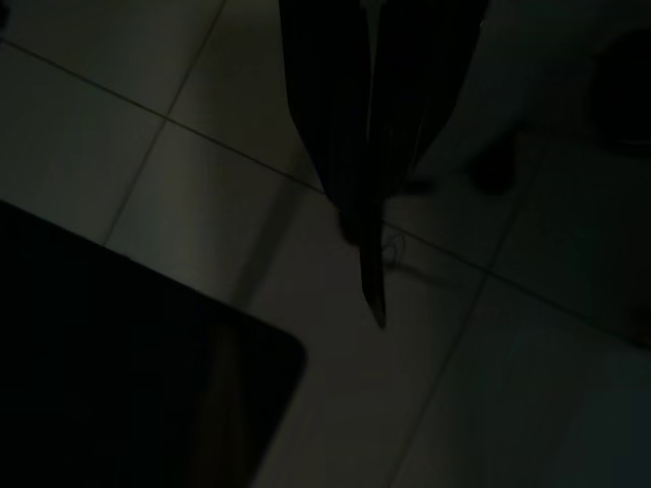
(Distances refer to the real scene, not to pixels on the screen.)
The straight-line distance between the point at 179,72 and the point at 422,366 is 65 centimetres.
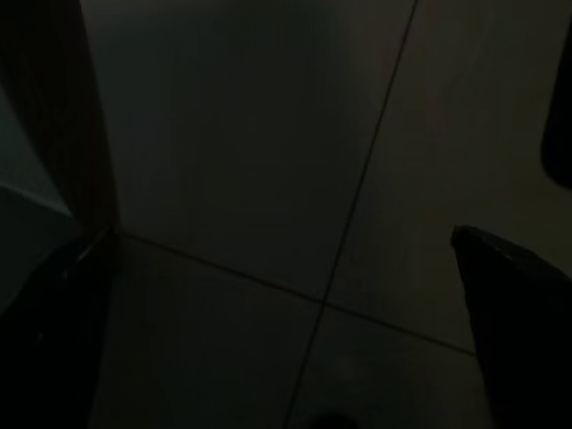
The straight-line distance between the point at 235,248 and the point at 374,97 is 26 centimetres.
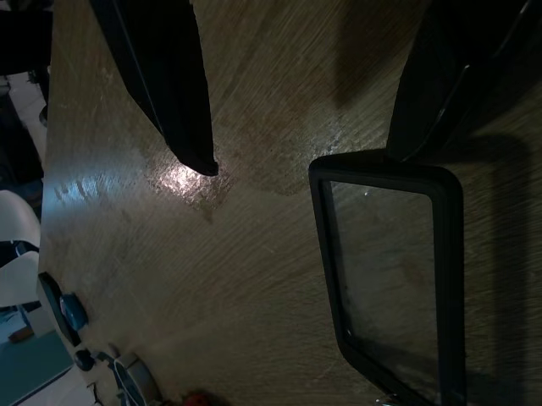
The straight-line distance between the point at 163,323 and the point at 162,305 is 3 centimetres.
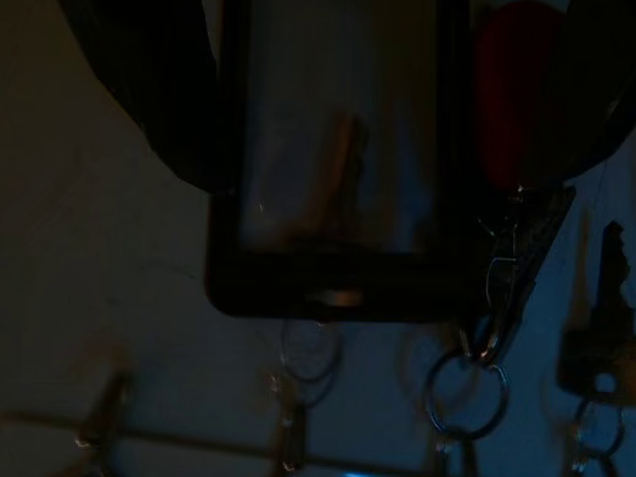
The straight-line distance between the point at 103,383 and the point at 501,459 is 11 centimetres.
